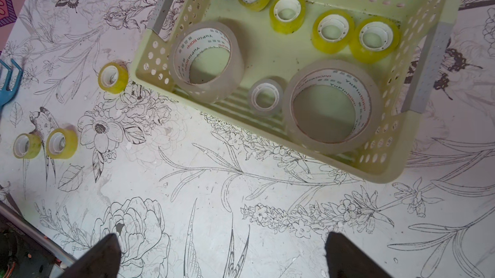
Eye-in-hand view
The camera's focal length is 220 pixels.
Would it be wrong to deny that the small yellowish roll seen at <336, 18> is to the left of the garden fork seen at <0, 95>, from the camera's perspective? Answer: No
If the picture were gradually cropped from its left side, which of the small yellowish roll seen at <336, 18> or the garden fork seen at <0, 95> would survive longer? Answer: The small yellowish roll
If this photo were flipped upside down, would the small yellow tape roll seen at <290, 1> appear above the garden fork seen at <0, 95>? Answer: No
